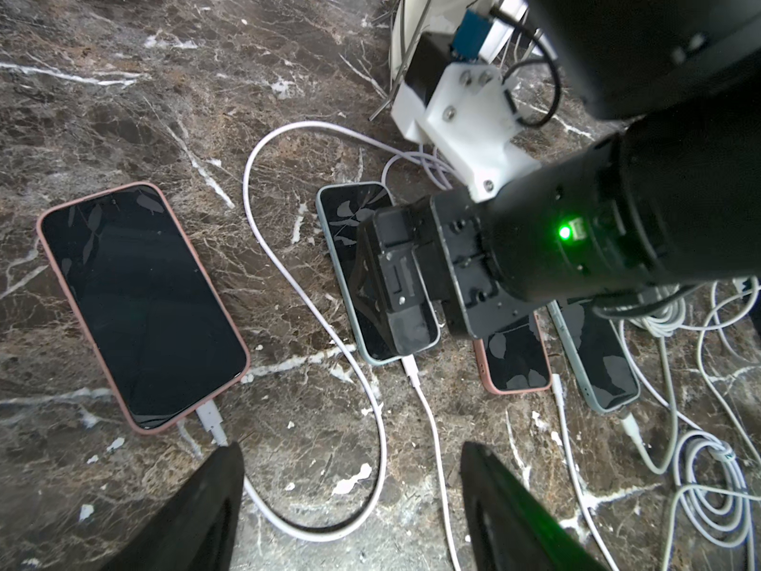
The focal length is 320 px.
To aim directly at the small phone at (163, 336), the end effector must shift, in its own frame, down.
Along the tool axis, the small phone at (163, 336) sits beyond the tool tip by 10cm.
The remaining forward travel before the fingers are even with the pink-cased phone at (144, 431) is 6cm.
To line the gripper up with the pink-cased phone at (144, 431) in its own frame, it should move 12cm to the left and 7cm down.
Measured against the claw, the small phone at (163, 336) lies left.
